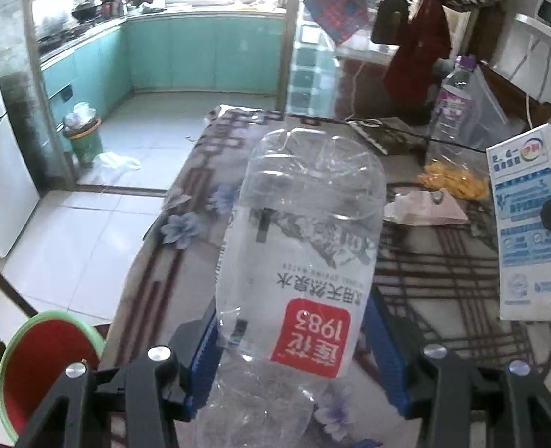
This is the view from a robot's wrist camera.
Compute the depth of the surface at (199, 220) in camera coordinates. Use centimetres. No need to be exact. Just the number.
42
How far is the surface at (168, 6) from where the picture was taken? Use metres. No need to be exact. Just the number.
2.10
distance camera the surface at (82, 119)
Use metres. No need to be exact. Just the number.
1.50
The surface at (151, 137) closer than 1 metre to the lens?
no
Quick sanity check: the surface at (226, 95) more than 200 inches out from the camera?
no
